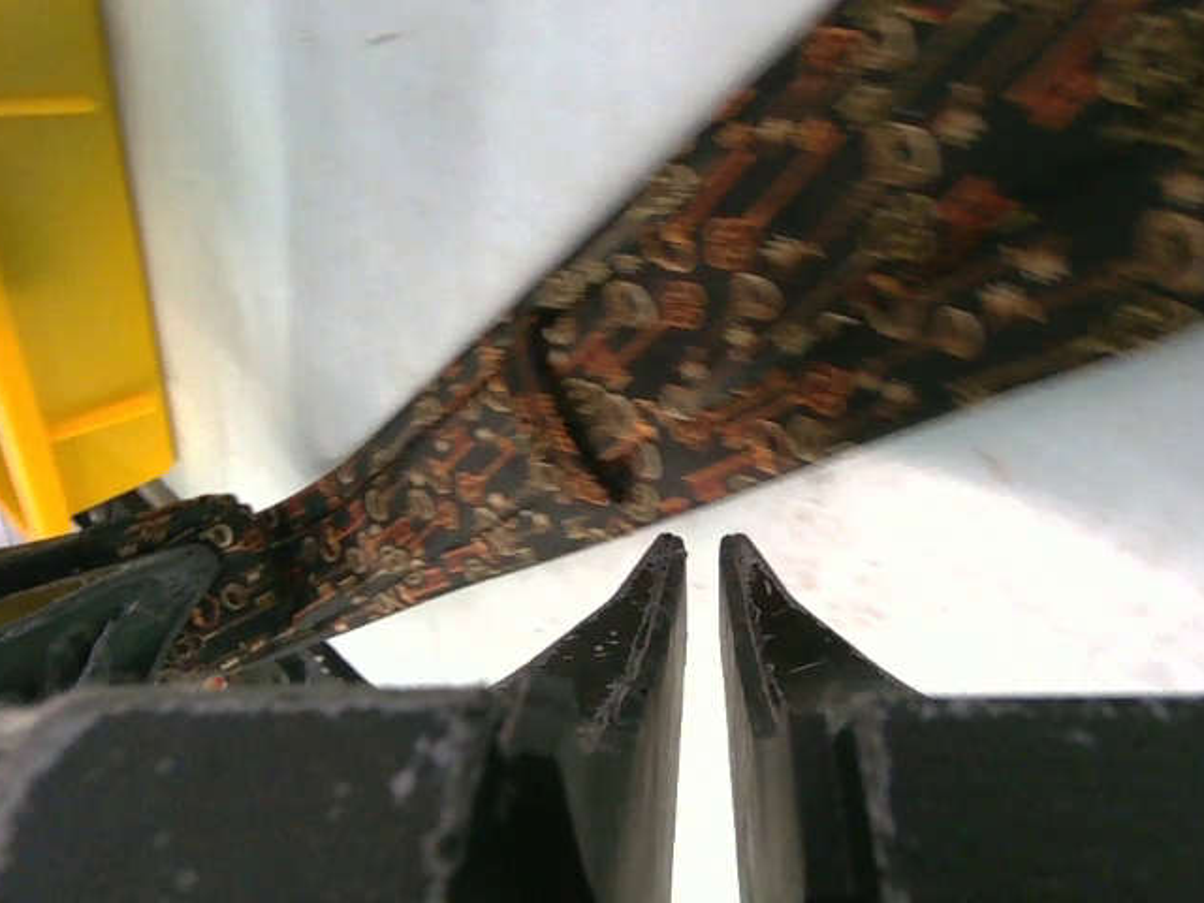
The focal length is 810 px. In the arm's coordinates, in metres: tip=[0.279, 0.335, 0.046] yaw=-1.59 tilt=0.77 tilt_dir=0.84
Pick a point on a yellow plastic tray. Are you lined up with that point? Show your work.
Yellow plastic tray: pixel (6, 95)
Spot straight below the gripper: (796, 482)
Error right in the image ≈ -0.258 m
Error up in the image ≈ 0.081 m
Image right, in the arm's axes = (cos(yaw), sin(yaw)) = (cos(-1.59), sin(-1.59)) = (-0.019, -1.000)
Image up, in the arm's axes = (-sin(yaw), cos(yaw)) = (1.000, -0.019)
Move = error right * image right + error up * image up = -0.258 * (-0.019, -1.000) + 0.081 * (1.000, -0.019) = (0.086, 0.256) m
New position = tip + move = (0.279, 0.335) + (0.086, 0.256) = (0.365, 0.591) m
Distance to move = sqrt(0.086^2 + 0.256^2) = 0.270 m
Lined up (within 0.02 m)? 0.270 >= 0.02, so no
